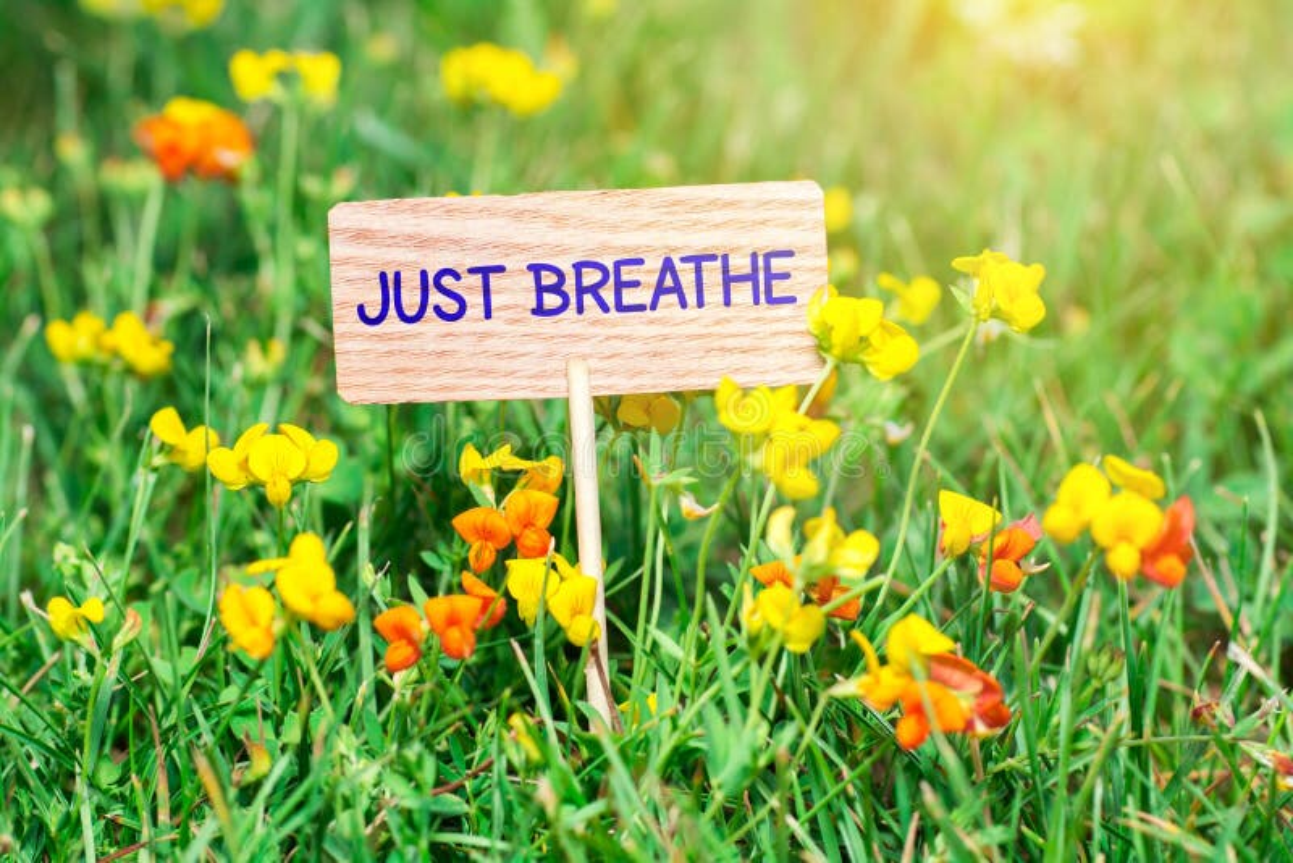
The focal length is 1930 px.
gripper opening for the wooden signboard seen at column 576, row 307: 9 cm
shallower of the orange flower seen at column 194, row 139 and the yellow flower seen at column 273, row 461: the yellow flower
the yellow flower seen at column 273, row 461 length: 2 cm
